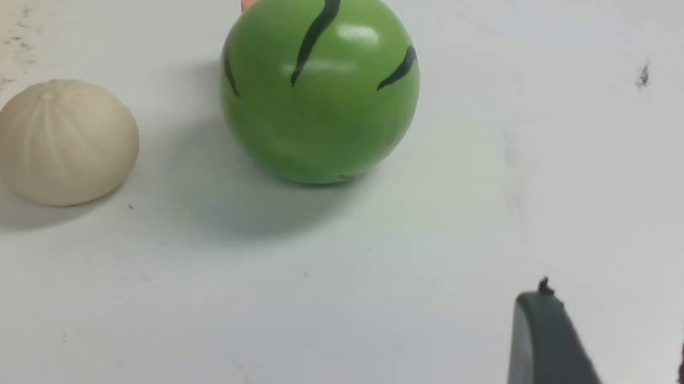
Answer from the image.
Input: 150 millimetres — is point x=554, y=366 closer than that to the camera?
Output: Yes
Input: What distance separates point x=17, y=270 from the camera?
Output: In camera coordinates, point x=17, y=270 has a depth of 26.6 centimetres.
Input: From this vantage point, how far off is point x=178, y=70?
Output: From where the picture was taken, point x=178, y=70 is about 35.1 centimetres away.
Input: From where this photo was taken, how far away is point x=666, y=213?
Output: In this image, the depth of point x=666, y=213 is roughly 29.6 centimetres.
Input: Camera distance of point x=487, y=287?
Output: The estimated depth of point x=487, y=287 from the camera is 26.8 centimetres.
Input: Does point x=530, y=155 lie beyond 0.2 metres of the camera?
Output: Yes
